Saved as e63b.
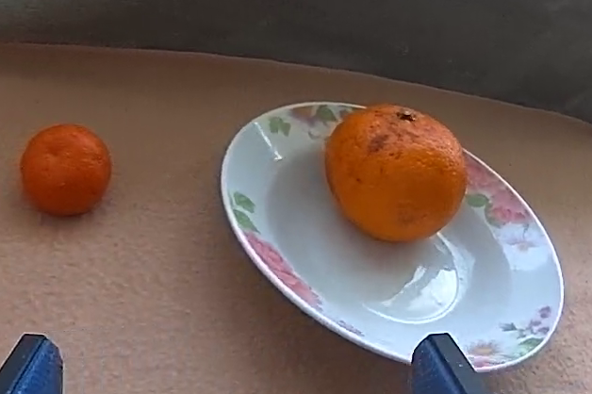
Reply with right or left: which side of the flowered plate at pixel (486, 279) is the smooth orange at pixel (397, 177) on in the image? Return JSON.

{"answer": "left"}

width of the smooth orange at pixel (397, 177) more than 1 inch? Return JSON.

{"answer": true}

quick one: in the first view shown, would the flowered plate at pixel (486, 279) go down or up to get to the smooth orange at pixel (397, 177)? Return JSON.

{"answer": "up"}

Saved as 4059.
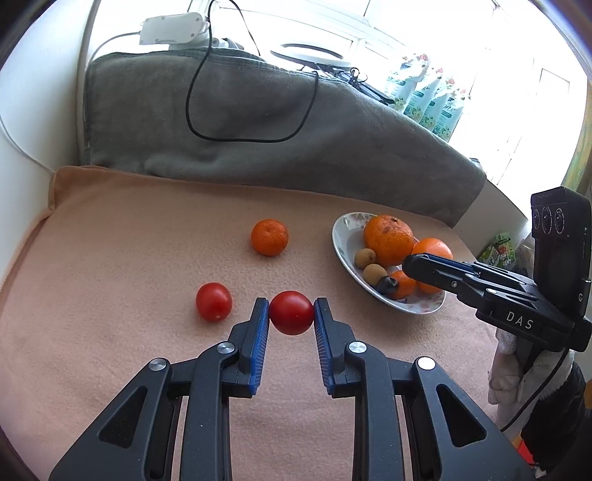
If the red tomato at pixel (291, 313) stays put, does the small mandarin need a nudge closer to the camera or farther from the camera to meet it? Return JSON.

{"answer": "closer"}

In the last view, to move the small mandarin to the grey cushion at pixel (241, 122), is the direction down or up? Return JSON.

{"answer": "up"}

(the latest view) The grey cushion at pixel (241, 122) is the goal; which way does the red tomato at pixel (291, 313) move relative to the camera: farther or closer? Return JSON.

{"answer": "farther"}

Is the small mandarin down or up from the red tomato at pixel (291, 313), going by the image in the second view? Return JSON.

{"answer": "up"}

